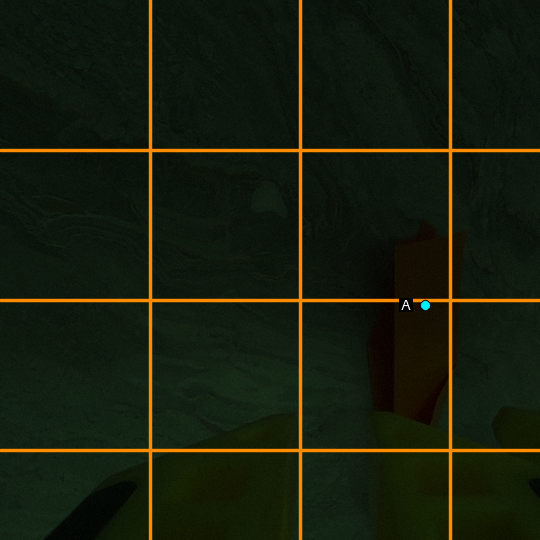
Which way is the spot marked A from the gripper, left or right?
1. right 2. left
1.
